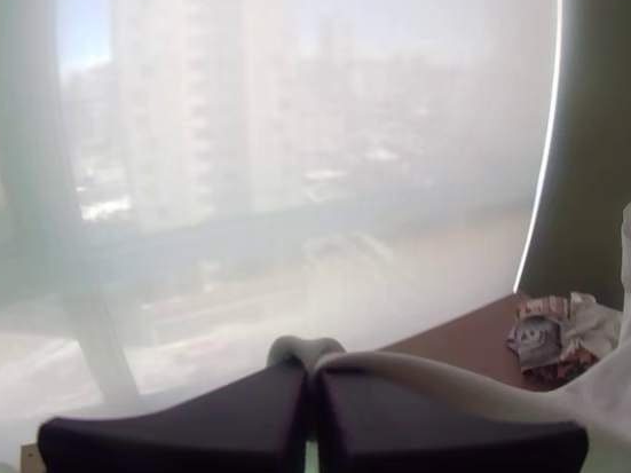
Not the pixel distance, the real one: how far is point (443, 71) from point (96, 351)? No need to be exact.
100 cm.
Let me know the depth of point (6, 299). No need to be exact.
61 cm.
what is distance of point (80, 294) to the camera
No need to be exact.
68 cm.
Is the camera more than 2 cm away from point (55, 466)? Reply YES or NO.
YES.
